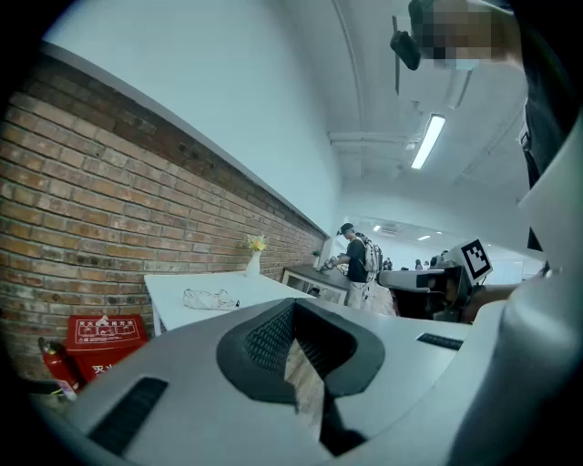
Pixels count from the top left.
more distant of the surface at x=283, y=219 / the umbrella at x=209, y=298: the surface at x=283, y=219
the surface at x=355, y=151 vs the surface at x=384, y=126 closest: the surface at x=384, y=126
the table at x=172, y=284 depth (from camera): 0.49 m
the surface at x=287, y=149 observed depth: 1.01 m
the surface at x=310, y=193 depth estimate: 1.58 m
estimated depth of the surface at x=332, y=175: 2.35 m
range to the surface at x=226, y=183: 0.77 m
